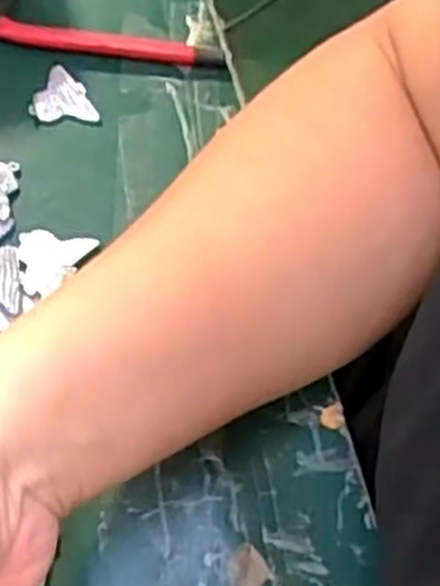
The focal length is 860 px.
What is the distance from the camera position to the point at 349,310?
0.29 m

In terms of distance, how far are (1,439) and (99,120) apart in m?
0.20

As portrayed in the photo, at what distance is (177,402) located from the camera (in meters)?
0.26

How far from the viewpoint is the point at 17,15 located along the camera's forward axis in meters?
0.41

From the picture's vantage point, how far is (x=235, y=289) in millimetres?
265

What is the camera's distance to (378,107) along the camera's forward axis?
0.993 feet

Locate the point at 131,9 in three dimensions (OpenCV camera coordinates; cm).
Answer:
(-4.2, -13.1, 42.4)

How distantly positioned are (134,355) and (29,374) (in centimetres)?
3.2

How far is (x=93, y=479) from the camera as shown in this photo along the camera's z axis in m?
0.25

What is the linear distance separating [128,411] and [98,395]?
0.038ft

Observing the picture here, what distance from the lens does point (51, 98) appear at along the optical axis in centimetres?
39.0

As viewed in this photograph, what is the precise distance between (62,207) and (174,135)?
0.207 ft

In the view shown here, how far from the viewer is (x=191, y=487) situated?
0.30 meters

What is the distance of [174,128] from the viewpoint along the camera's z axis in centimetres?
39.1

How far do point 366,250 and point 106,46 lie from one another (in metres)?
0.18

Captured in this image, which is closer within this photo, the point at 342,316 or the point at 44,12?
the point at 342,316

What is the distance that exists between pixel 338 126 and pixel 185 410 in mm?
108

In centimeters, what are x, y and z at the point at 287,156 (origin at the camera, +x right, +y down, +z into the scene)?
(2.1, -4.3, 29.1)

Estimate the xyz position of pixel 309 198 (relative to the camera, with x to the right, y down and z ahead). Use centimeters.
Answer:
(2.8, -2.9, 28.3)
